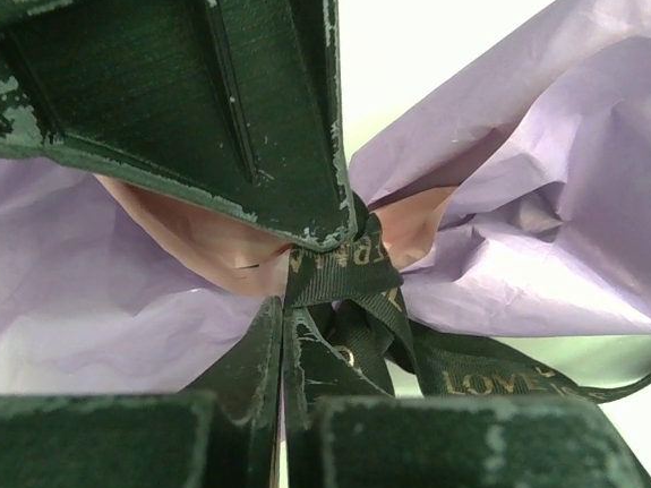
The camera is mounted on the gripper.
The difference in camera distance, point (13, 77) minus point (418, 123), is -8 centimetres.
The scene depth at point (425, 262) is 16 centimetres.
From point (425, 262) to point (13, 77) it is 12 centimetres.
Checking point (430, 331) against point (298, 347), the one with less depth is point (298, 347).
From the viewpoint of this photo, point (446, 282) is 15 centimetres away.
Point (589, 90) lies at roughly 13 centimetres from the camera.
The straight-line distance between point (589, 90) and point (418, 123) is 5 centimetres.
